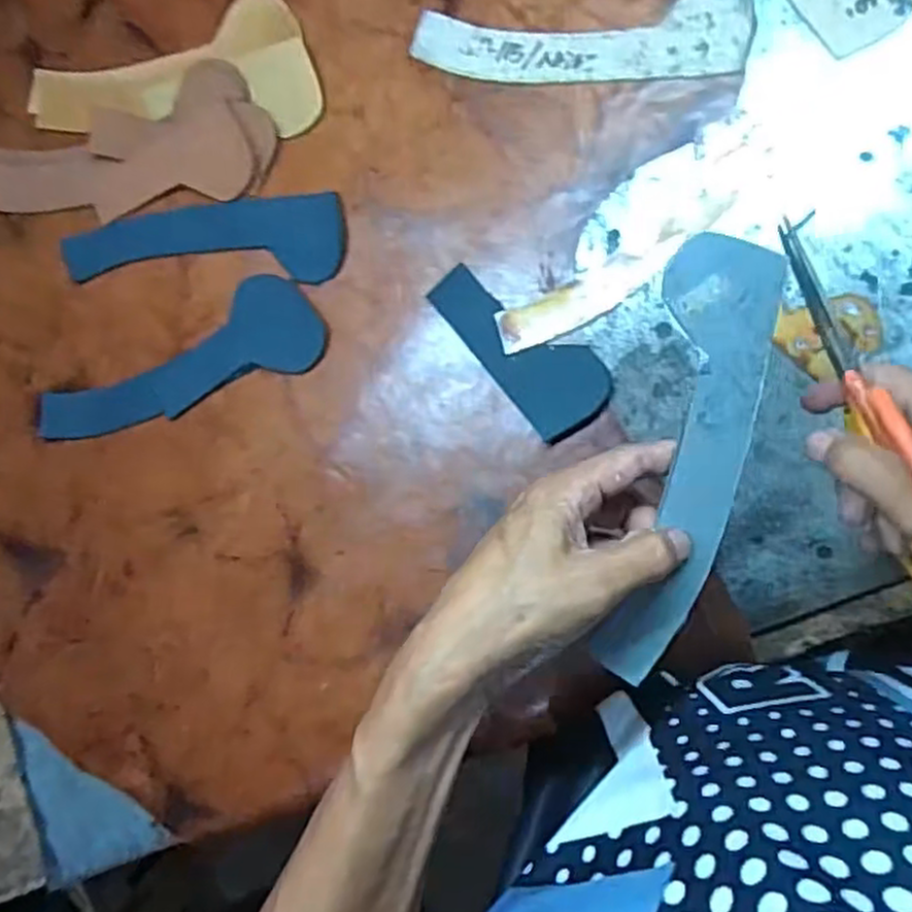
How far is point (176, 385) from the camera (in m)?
0.52
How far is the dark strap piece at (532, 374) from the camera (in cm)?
48.5
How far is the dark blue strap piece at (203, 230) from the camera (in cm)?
52.7
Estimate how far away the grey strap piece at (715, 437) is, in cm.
34.7
